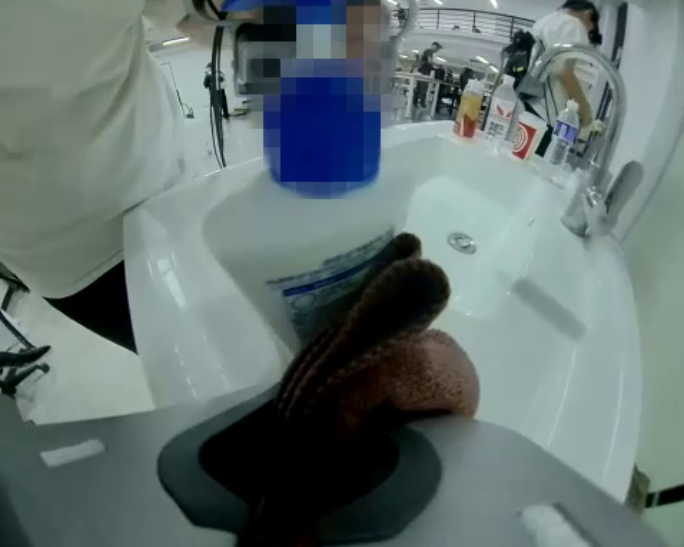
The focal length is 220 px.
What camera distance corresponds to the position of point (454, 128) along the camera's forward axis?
60.8 centimetres

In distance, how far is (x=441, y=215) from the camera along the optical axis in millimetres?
479

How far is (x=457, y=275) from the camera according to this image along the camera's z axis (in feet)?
1.20

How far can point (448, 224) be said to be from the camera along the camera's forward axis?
46.0 centimetres

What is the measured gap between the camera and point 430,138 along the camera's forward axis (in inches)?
21.53
